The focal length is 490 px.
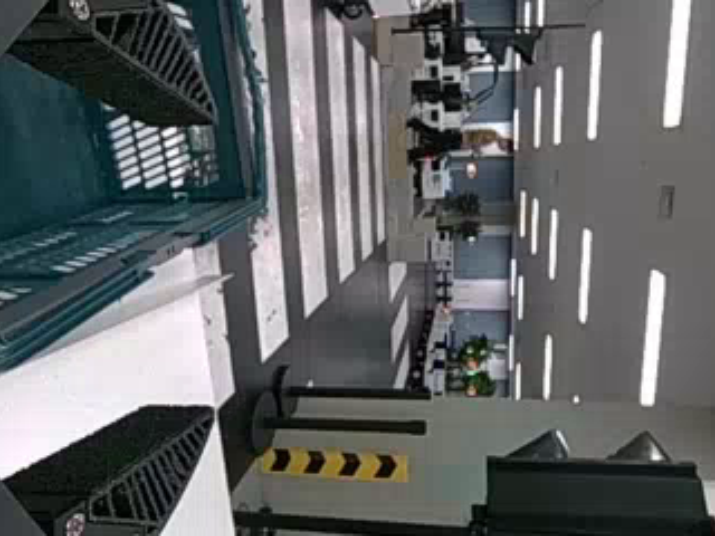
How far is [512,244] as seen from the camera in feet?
33.109

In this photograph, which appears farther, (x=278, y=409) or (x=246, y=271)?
(x=278, y=409)

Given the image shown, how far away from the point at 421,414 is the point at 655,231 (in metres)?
2.580

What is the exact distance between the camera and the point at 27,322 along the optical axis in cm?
23.4

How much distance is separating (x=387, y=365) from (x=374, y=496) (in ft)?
13.174

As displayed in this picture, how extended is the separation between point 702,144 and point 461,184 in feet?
23.550

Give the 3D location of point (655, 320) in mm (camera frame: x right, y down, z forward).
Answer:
(2460, 434, 3788)

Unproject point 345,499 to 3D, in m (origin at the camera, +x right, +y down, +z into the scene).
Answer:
(-0.060, 1.216, 2.555)

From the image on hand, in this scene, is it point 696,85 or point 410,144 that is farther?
point 410,144

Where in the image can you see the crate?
(137, 235)

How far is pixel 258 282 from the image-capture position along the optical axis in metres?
2.616

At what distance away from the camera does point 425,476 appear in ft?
8.011

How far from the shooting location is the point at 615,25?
16.141 ft

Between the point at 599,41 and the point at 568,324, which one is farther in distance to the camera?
the point at 568,324

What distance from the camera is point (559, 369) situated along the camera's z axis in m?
7.455

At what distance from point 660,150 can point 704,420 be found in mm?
2224

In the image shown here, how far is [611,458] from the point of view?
1693mm

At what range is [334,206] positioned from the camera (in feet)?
13.257
